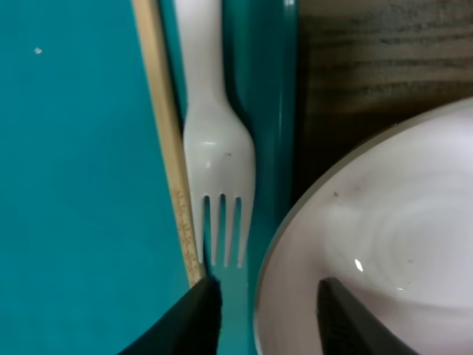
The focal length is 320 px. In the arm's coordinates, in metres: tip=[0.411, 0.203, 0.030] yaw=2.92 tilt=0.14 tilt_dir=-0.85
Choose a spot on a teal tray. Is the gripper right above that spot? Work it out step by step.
Teal tray: at (70, 275)
Going straight down, the gripper lands at: (273, 262)
Gap right in the picture ≈ -0.094 m
Gap up in the picture ≈ -0.026 m
Picture right, in the arm's axes = (cos(yaw), sin(yaw)) = (cos(2.92), sin(2.92)) = (-0.976, 0.220)
Picture up, in the arm's axes = (-sin(yaw), cos(yaw)) = (-0.220, -0.976)
Move = gap right × picture right + gap up × picture up = -0.094 × (-0.976, 0.220) + (-0.026) × (-0.220, -0.976) = (0.097, 0.005) m
Target = tip + move = (0.411, 0.203) + (0.097, 0.005) = (0.508, 0.208) m
Distance to move = √(0.097² + 0.005²) = 0.097 m
Lined up (within 0.02 m)? 0.097 ≥ 0.02, so no
